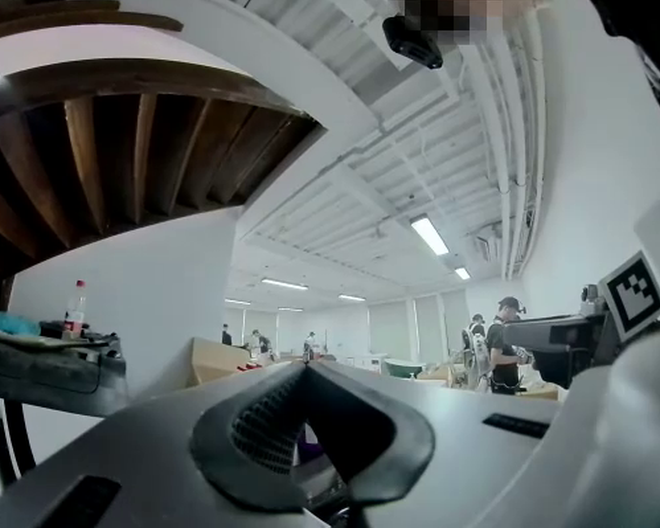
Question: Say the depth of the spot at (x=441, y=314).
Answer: around 5.195 m

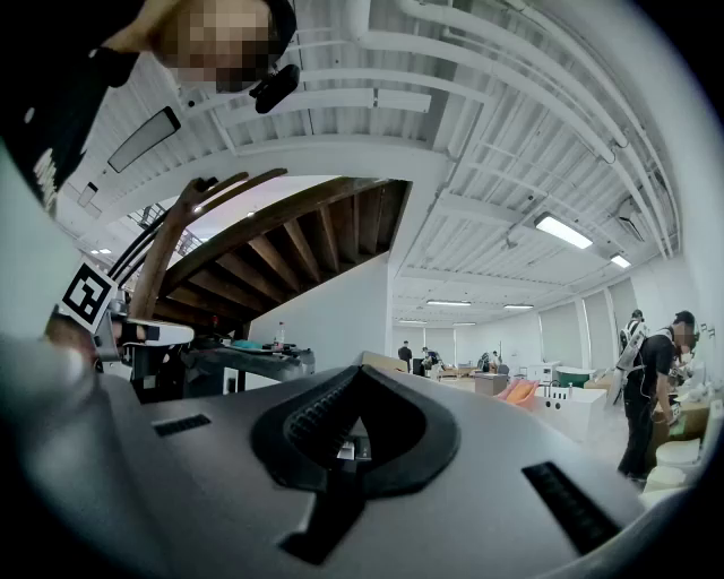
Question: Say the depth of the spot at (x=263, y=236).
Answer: around 1.160 m

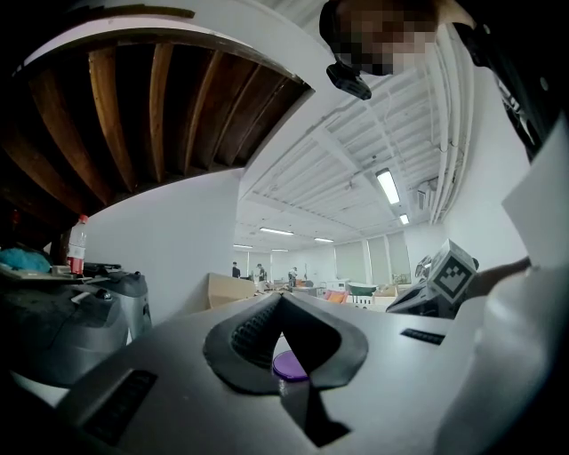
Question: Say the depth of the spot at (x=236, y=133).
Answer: around 1.087 m

